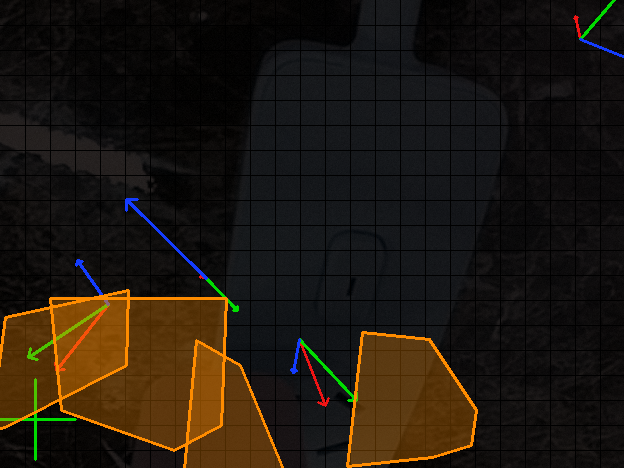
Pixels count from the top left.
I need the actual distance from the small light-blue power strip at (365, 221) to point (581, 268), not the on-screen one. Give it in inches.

around 2.9 inches

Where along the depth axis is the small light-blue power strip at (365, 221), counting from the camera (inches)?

around 4.0 inches

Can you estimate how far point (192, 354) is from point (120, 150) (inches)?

around 2.2 inches

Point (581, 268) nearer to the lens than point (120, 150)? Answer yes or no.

no

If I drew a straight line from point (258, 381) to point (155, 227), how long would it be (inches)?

around 2.0 inches

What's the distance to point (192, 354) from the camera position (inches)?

around 5.7 inches

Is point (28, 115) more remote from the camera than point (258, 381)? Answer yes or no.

yes

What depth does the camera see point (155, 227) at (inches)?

around 5.1 inches

